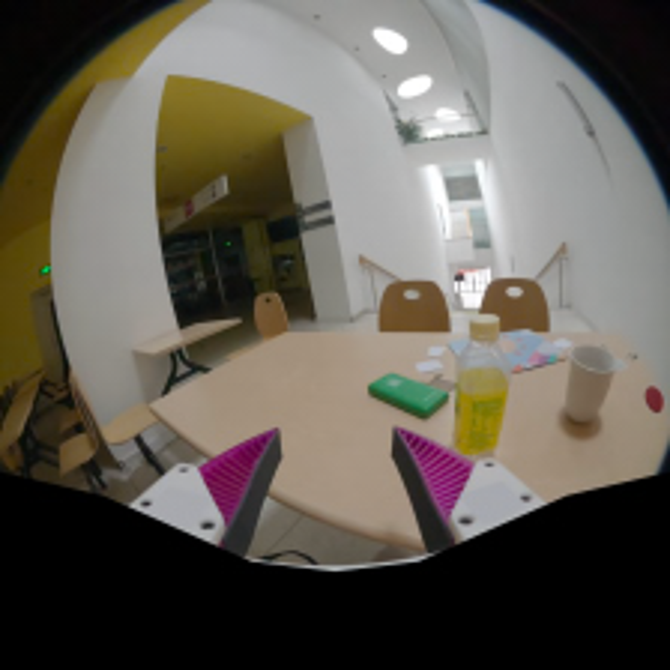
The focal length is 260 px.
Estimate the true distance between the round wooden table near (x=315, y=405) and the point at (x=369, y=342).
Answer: Roughly 32.0 centimeters.
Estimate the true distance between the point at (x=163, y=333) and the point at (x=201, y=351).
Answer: Roughly 249.8 centimeters.
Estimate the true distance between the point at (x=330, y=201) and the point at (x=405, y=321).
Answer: Roughly 269.4 centimeters.
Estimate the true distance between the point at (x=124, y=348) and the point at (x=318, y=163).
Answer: Roughly 327.8 centimeters.
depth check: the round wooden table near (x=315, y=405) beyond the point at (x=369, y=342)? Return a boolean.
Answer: False
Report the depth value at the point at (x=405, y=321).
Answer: Roughly 125.9 centimeters.
